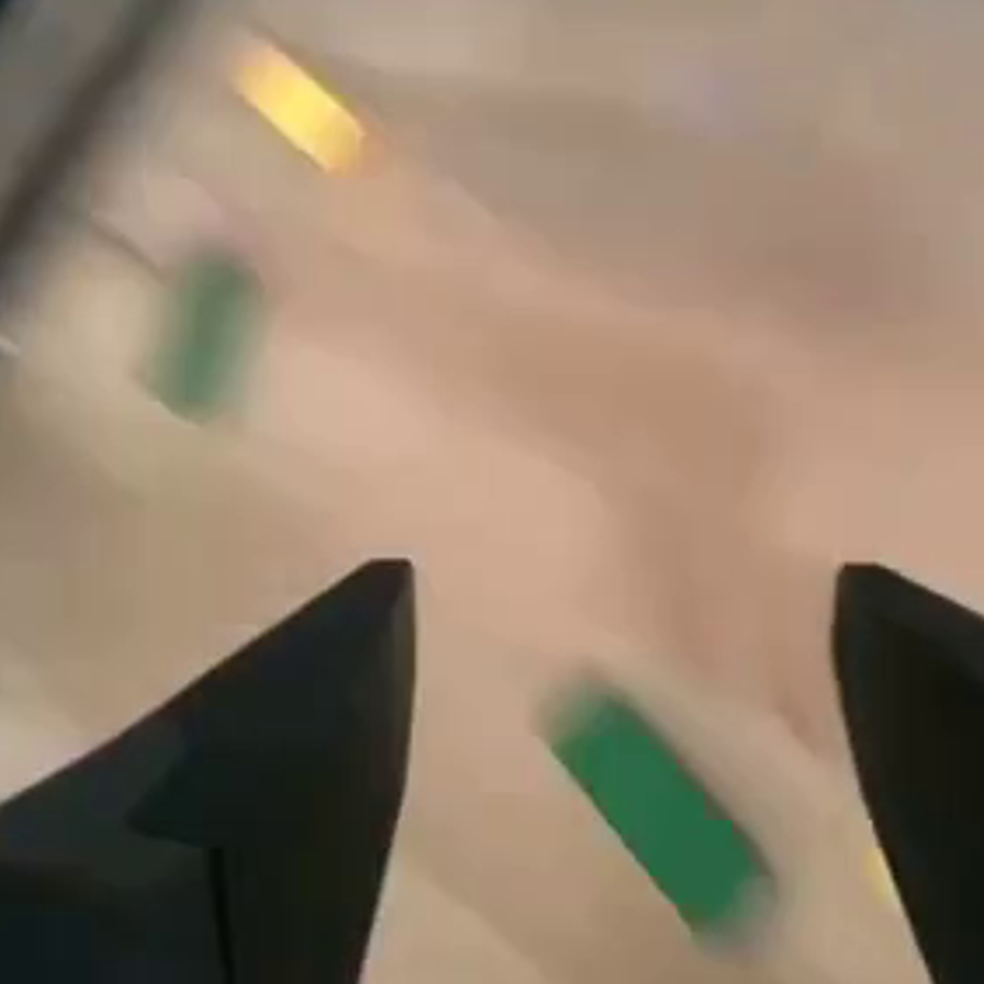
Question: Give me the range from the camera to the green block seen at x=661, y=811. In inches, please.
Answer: It's about 11.9 in away.

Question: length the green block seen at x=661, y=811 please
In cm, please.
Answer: close to 8.1 cm

